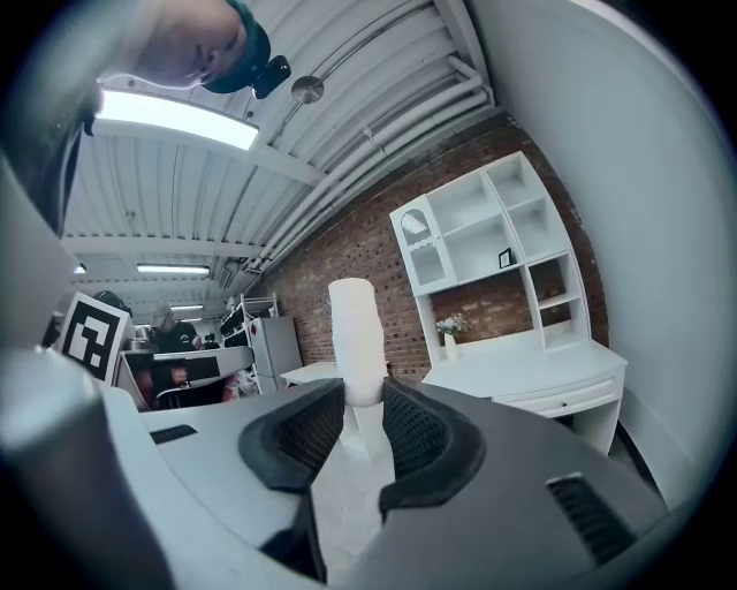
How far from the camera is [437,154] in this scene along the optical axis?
1.270 m

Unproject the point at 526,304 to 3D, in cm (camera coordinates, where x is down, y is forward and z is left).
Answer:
(9.3, 94.8, -111.2)

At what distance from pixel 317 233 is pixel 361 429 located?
2257mm

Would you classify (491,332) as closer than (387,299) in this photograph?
Yes

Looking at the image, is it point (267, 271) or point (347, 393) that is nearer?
point (347, 393)

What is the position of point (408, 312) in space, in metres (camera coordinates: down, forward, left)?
(0.191, 1.507, -0.372)

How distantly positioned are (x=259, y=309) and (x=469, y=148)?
358.4 cm

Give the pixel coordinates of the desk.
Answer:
(542, 367)

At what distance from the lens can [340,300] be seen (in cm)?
11.6

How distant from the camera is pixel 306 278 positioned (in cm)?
241.3

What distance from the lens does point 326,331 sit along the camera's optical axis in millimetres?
2178

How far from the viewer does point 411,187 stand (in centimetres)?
144.2

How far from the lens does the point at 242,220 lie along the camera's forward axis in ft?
6.848

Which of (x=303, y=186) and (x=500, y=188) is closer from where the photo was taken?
(x=500, y=188)

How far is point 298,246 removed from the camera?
2.536 metres

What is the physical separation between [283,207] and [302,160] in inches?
32.14

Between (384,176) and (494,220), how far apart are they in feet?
3.962

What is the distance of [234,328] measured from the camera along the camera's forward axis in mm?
2925
